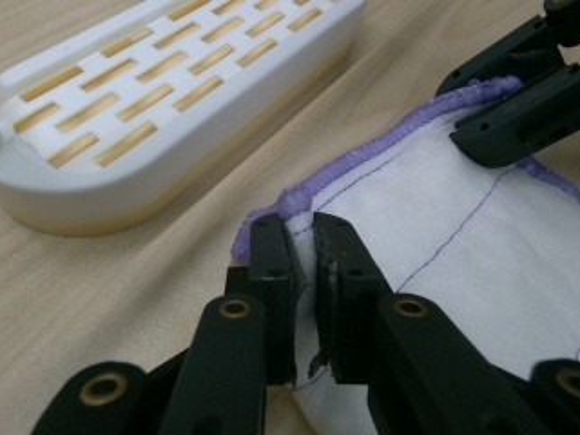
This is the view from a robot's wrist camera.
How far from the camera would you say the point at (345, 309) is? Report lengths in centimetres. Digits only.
7.4
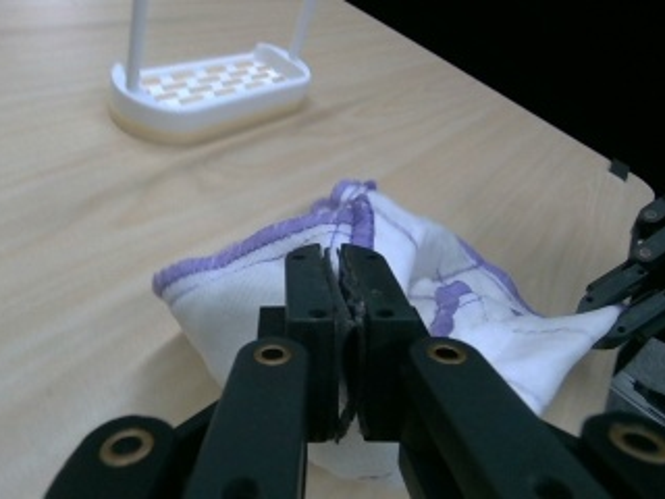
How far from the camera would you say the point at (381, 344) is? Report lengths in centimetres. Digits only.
7.8
